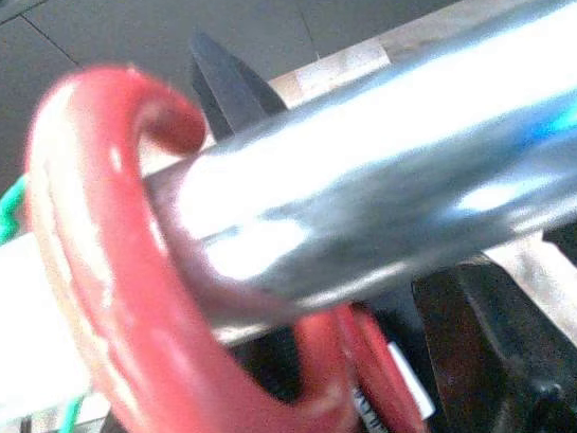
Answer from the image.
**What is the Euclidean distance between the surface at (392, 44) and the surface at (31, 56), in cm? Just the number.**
75.5

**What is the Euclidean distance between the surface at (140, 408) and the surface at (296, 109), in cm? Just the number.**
3.5

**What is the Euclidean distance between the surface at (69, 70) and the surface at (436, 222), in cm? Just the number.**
82.0

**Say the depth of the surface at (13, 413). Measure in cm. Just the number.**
6.6

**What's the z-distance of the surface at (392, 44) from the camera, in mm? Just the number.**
1019

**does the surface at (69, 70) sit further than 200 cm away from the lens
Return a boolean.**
False

